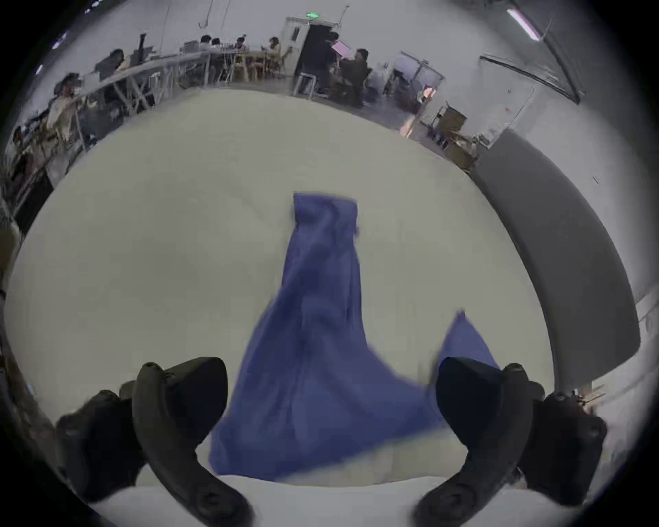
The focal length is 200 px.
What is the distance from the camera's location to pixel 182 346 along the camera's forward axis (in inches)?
6.96

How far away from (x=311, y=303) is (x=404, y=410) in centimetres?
20.2

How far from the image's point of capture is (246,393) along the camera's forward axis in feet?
0.579

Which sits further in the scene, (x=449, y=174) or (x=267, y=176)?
(x=449, y=174)

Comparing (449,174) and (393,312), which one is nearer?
(393,312)

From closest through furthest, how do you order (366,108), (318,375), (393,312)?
(318,375) → (393,312) → (366,108)

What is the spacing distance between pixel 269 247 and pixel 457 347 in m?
0.368

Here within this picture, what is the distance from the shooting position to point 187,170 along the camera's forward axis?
313 mm

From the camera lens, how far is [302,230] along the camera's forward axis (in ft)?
1.005

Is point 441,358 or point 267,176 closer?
point 441,358

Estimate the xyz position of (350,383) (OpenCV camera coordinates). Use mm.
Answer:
(25, 144, 206)

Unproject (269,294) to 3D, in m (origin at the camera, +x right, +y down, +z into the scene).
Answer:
(-0.080, 0.040, 0.248)

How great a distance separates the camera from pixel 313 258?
0.278 metres

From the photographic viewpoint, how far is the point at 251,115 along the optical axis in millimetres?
532

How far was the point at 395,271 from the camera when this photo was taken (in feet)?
1.115

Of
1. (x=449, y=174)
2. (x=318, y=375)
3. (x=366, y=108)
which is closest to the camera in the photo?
(x=318, y=375)

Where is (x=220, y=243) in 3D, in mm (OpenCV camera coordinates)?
(-162, -31, 260)

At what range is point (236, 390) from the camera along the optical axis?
0.175 meters

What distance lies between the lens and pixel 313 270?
10.67 inches

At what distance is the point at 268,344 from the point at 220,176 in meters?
0.330

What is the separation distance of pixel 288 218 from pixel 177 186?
24.0 cm

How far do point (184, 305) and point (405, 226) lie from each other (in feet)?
1.456

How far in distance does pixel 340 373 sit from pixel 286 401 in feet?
0.239
